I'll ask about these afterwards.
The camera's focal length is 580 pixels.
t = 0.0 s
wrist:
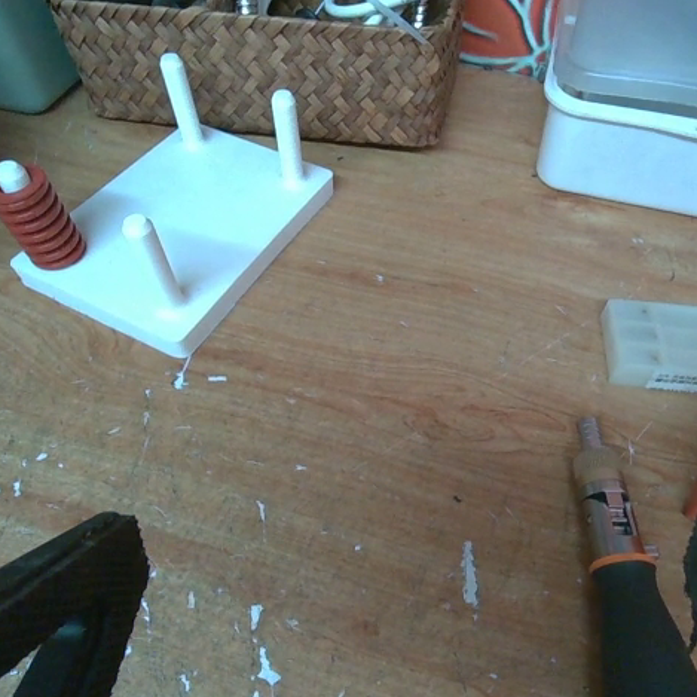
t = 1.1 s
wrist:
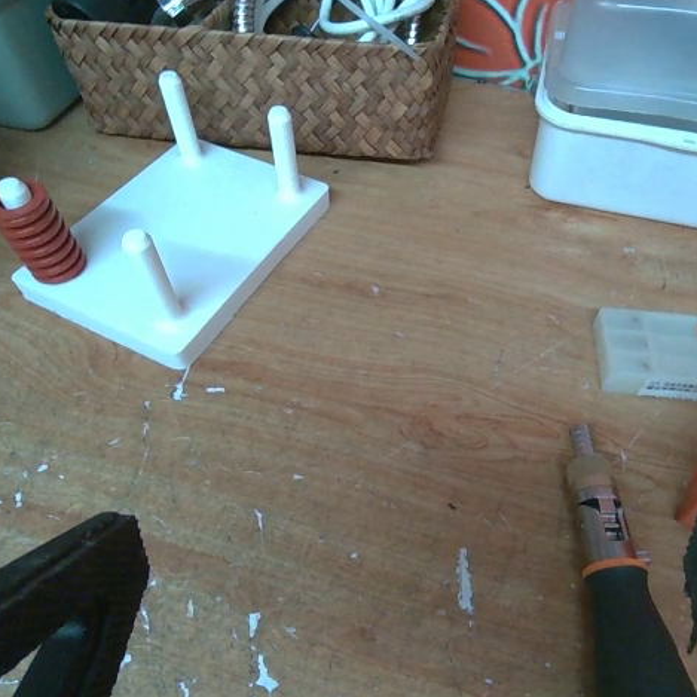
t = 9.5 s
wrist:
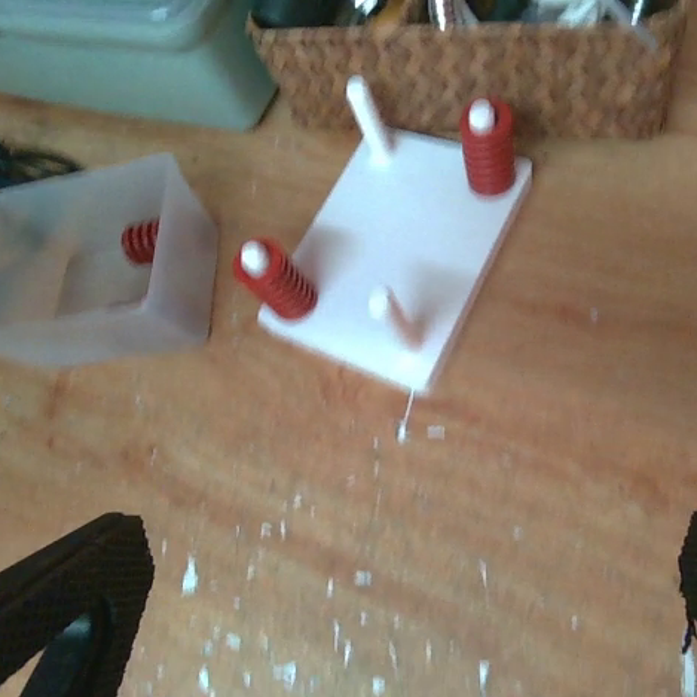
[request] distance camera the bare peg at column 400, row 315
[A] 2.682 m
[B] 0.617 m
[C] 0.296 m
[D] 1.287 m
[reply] [C]
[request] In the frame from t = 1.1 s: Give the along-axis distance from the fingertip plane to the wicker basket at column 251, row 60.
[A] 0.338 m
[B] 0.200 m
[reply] [A]
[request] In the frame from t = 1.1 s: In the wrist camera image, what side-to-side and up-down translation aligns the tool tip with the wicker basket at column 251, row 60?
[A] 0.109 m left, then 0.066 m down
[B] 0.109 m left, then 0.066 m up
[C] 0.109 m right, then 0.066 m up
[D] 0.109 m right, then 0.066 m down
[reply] [B]
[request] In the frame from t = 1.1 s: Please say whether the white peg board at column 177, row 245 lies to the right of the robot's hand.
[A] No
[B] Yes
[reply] [A]
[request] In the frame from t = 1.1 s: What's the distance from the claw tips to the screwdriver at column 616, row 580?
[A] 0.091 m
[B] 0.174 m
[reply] [B]
